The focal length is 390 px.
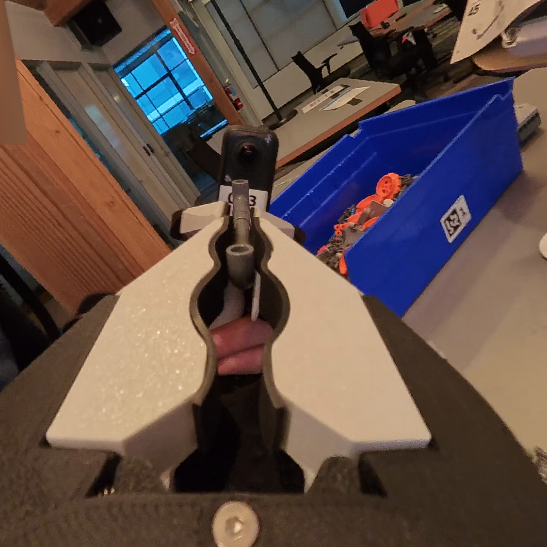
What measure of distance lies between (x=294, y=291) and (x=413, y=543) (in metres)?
0.055

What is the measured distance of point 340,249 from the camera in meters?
0.492

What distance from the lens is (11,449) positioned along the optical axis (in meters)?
0.059

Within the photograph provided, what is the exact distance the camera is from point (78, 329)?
0.268 feet

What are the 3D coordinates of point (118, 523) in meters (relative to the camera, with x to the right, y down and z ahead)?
(-0.020, 0.032, 0.049)

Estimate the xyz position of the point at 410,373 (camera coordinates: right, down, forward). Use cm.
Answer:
(2.6, 1.9, 7.9)

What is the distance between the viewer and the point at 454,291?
374 mm

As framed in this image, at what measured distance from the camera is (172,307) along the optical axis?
3.51 inches

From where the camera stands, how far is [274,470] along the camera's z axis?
0.301 meters

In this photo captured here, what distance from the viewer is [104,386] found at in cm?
7.0

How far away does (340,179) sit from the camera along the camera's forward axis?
1.848 feet

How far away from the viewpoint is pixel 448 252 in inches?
15.84

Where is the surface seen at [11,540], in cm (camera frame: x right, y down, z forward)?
(-3.2, 3.3, 4.7)
